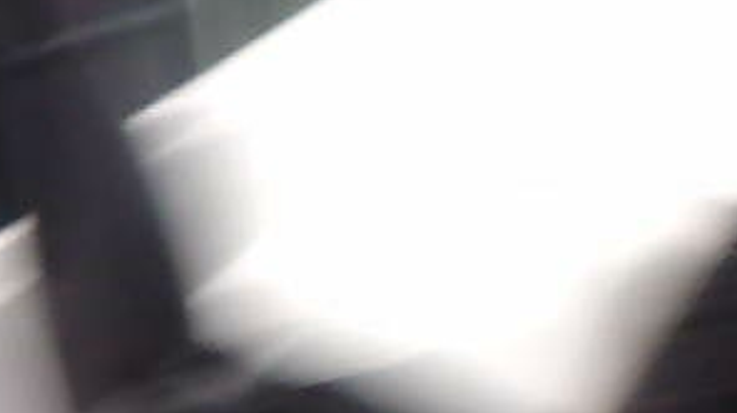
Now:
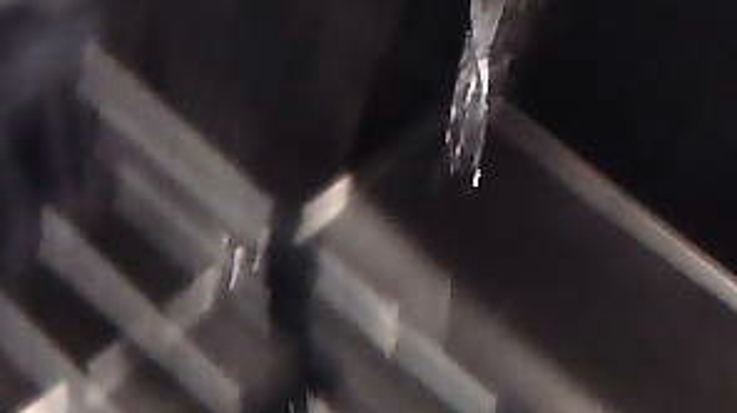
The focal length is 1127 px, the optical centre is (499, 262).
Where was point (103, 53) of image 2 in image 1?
out of view
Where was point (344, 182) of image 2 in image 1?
out of view
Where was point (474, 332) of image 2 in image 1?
out of view
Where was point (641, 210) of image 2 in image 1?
out of view
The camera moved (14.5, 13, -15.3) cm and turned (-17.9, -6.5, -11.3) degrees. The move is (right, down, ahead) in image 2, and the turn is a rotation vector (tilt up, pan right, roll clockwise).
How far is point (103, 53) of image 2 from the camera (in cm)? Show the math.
Match in image 1: out of view, so can't triangulate
Depth ≈ 36.9 cm
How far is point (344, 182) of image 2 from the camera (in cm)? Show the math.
Match in image 1: out of view, so can't triangulate
Depth ≈ 58.9 cm
